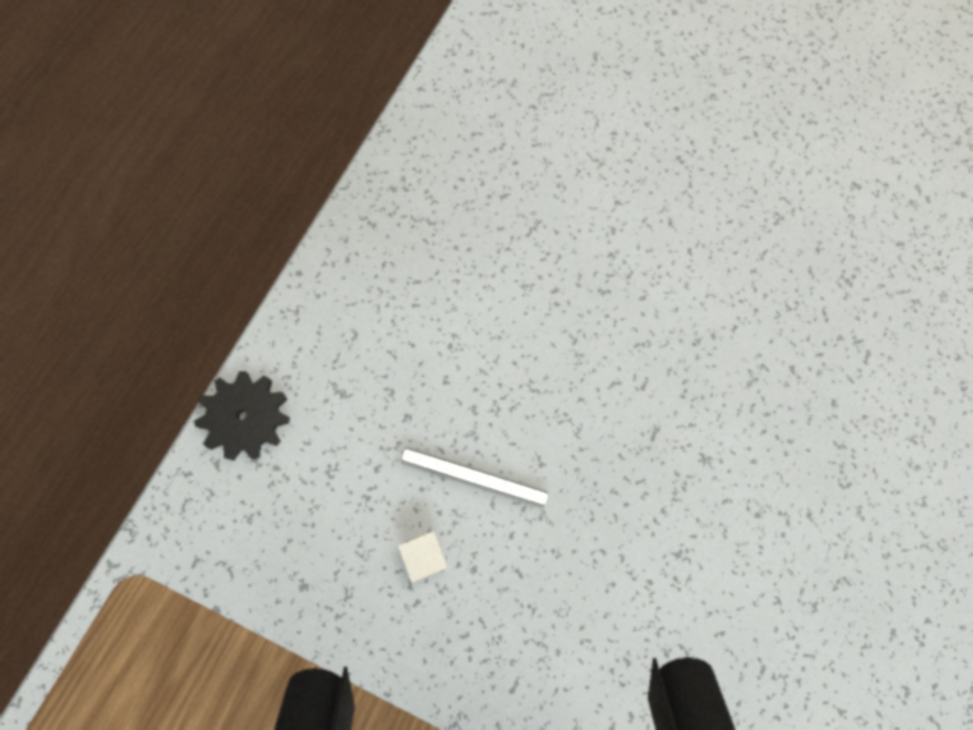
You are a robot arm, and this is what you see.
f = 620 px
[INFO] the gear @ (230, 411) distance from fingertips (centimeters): 24
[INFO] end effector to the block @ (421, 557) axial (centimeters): 14
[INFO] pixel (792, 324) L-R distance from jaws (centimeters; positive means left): -18
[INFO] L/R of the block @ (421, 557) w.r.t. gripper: left
